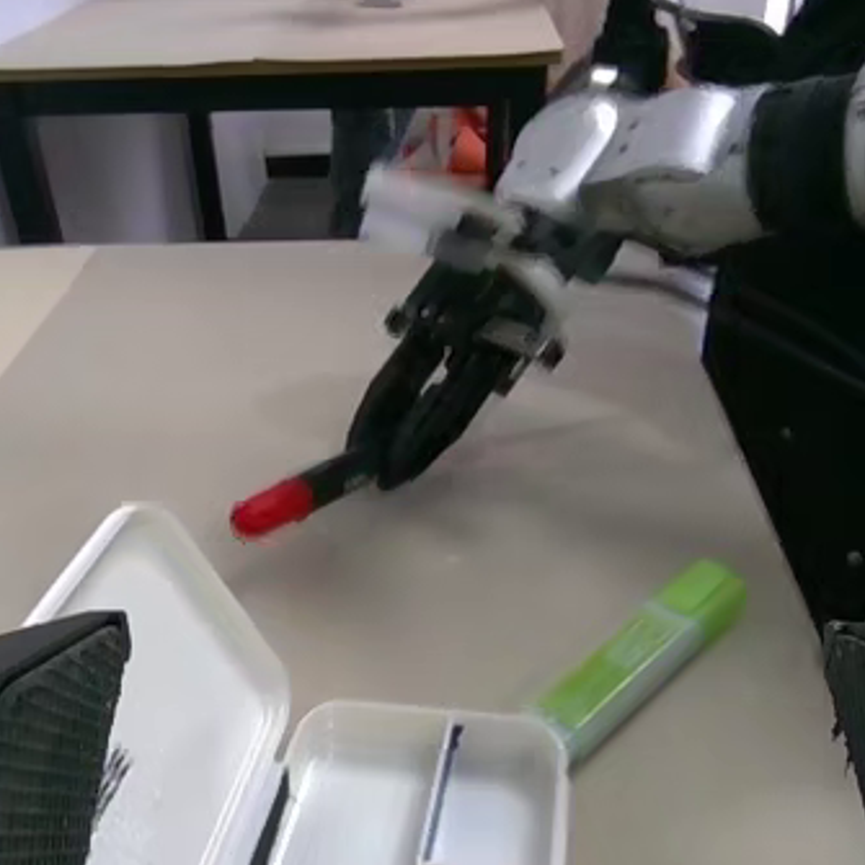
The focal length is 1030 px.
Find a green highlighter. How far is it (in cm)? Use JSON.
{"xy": [677, 623], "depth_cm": 35.8}
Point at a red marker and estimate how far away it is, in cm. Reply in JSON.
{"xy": [293, 499], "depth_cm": 40.4}
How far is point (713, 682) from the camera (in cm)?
34.7
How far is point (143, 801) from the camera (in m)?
0.264
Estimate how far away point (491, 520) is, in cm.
43.2
